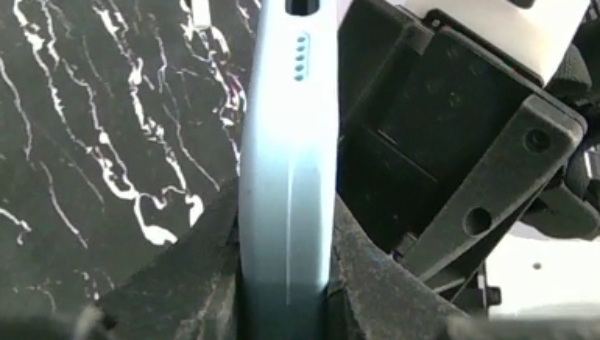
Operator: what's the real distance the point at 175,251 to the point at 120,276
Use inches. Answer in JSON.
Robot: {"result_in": 12.2}
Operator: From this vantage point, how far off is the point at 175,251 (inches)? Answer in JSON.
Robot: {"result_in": 4.0}
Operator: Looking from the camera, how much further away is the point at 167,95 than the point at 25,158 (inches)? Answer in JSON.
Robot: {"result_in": 4.6}
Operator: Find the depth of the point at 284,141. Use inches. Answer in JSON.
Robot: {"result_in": 3.5}
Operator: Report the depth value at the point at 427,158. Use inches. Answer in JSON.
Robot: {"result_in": 9.3}
